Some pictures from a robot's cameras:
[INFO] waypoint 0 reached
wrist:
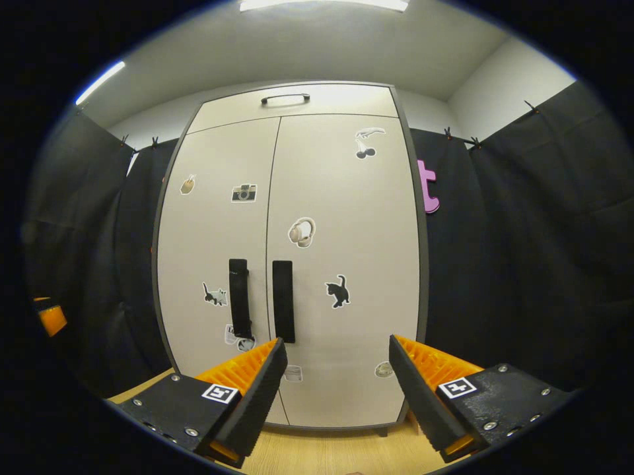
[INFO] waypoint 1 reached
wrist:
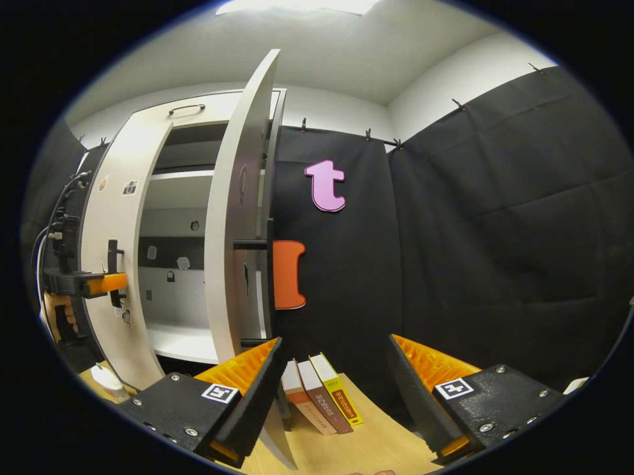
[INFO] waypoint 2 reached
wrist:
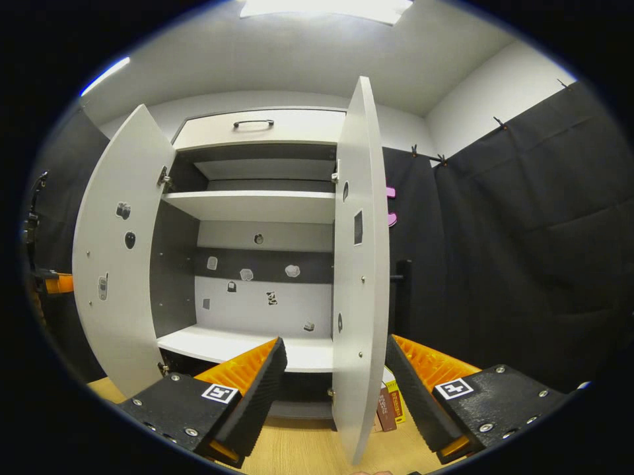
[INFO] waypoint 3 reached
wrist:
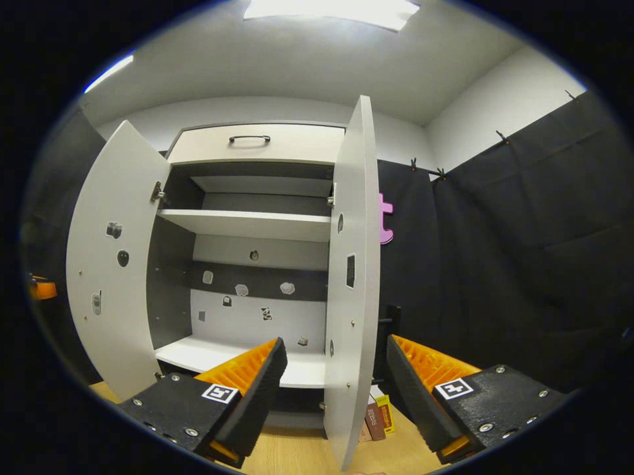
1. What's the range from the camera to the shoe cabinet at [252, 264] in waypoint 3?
Estimated at 0.736 metres.
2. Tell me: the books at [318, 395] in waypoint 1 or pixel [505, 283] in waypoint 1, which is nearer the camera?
It's the books at [318, 395] in waypoint 1.
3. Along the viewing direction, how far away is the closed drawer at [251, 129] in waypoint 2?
About 0.508 metres from the camera.
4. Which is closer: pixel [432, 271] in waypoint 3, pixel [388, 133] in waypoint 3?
That's pixel [432, 271] in waypoint 3.
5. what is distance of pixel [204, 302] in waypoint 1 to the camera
About 0.621 metres.
